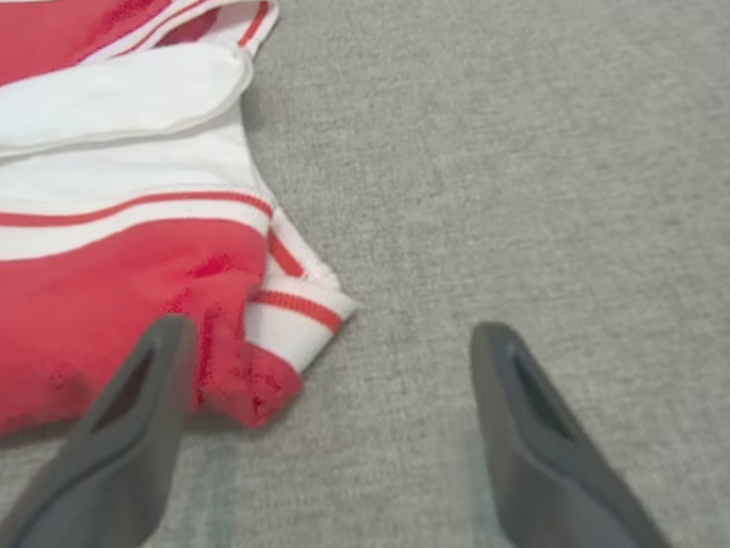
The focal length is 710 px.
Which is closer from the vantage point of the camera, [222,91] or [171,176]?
[171,176]

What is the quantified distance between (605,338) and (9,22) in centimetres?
23.2

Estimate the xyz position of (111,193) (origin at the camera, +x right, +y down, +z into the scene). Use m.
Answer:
(-0.056, -0.018, 0.154)

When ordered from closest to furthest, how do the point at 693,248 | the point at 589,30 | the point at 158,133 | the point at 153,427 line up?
the point at 153,427, the point at 693,248, the point at 158,133, the point at 589,30

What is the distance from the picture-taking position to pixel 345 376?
0.423 feet

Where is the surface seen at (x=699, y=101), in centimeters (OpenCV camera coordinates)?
(8.1, -4.2, 17.5)

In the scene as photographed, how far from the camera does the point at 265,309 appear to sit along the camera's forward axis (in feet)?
0.416

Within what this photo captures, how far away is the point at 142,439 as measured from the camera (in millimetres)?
79

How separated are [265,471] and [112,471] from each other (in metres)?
0.046

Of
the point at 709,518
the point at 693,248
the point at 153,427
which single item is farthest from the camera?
the point at 693,248

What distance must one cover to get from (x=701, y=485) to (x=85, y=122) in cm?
15.3

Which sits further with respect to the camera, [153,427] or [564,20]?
[564,20]

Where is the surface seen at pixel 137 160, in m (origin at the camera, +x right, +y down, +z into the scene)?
(-0.054, -0.027, 0.165)

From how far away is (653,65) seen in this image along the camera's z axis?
187 millimetres

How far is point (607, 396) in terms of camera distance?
121 millimetres

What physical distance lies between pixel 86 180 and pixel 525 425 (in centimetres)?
11.7

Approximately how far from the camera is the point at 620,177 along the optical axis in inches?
6.22

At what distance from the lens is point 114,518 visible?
0.074 metres

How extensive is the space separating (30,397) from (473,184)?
0.333 ft

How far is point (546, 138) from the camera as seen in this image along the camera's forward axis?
17.0cm

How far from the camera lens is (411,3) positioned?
230 mm

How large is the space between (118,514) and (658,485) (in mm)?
81

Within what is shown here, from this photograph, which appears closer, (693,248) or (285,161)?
(693,248)
